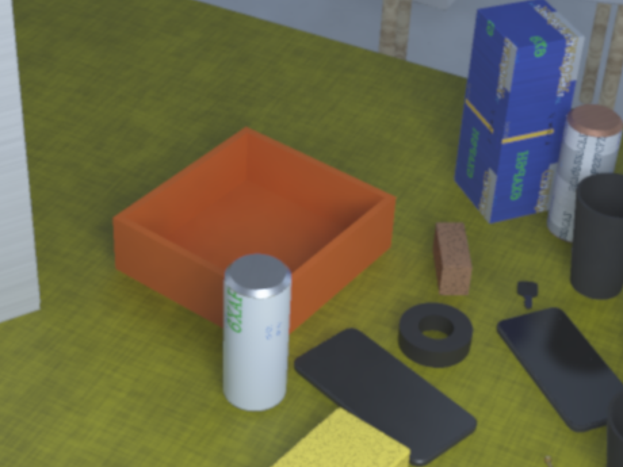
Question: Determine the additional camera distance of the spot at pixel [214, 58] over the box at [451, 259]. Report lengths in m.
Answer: 0.32 m

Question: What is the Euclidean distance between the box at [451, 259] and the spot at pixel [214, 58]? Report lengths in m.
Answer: 0.46 m

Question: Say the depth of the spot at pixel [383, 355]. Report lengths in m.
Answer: 1.25 m

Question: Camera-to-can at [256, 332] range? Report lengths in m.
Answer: 1.14 m

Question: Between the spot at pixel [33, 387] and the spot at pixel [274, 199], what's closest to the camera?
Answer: the spot at pixel [33, 387]

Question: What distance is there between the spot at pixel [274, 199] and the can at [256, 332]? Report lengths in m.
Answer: 0.31 m

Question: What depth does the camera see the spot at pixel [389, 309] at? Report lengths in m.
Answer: 1.31 m

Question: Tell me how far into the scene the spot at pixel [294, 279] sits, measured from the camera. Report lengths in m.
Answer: 1.24 m

